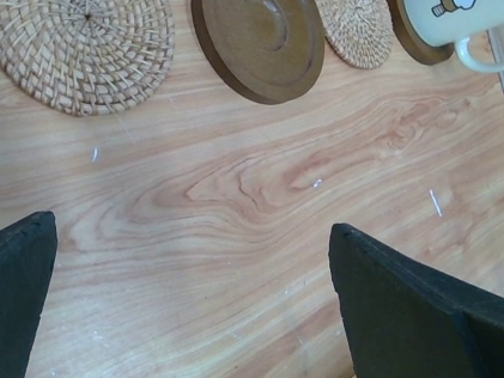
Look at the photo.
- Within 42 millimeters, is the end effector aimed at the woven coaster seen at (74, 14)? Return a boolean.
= false
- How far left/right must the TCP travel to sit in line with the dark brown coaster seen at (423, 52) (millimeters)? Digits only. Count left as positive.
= -206
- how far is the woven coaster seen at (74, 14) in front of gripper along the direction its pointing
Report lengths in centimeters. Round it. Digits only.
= 13
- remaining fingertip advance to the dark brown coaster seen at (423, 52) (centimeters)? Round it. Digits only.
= 28
